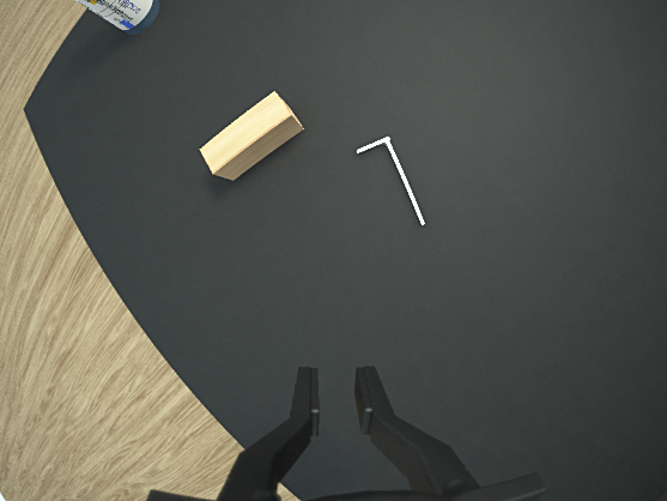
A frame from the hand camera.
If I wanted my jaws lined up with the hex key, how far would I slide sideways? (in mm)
59 millimeters to the right.
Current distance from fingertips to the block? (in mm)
187 millimeters.
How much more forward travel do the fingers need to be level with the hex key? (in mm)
155 millimeters.
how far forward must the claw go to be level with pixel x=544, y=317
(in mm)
104 millimeters.
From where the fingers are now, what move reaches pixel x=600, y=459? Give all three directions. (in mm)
283 millimeters to the right, 186 millimeters down, 42 millimeters forward.
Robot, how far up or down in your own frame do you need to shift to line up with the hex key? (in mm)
64 millimeters up.
